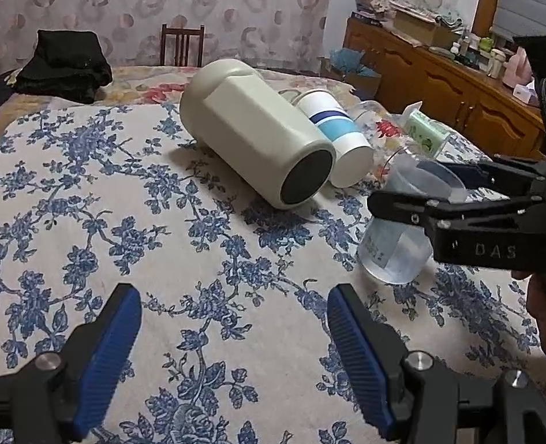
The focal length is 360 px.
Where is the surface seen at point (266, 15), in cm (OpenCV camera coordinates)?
(-1.3, -125.4, 190.3)

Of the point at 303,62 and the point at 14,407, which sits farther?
the point at 303,62

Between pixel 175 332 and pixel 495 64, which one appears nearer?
pixel 175 332

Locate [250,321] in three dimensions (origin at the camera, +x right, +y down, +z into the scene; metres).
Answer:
(-0.013, 0.060, 0.207)

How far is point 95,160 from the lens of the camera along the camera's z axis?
0.299 metres

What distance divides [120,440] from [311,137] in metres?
0.231

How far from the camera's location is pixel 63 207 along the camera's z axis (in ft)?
0.800

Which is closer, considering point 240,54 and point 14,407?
point 14,407

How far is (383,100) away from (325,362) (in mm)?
1999

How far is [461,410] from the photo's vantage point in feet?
0.225

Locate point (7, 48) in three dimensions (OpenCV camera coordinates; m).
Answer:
(-1.521, -0.993, 1.443)

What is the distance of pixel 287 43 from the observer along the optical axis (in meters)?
2.058

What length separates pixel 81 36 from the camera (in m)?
1.008

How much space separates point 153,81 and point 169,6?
879 millimetres

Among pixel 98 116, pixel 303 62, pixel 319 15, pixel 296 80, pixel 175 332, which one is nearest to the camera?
pixel 175 332

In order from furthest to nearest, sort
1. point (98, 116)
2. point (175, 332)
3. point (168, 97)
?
point (168, 97) > point (98, 116) > point (175, 332)

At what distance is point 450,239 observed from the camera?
154 mm

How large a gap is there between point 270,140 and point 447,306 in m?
0.186

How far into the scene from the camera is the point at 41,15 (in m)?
1.416

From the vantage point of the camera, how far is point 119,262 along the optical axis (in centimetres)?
21.8

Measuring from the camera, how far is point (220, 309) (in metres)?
0.210

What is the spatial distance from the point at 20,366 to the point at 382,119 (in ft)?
1.221

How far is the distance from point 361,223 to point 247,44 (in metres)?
2.032
